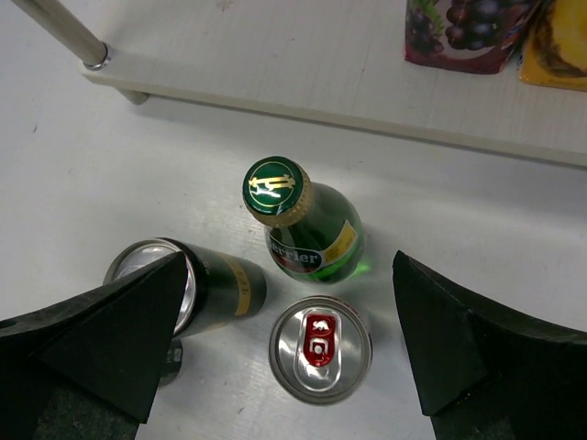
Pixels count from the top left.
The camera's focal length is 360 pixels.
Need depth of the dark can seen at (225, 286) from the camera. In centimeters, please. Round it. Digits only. 22
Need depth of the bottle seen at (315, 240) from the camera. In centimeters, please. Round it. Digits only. 18
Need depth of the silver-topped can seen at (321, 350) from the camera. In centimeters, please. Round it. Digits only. 18
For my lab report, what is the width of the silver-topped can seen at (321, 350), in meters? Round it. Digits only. 0.05
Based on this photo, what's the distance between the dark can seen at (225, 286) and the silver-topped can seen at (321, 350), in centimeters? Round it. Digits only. 7
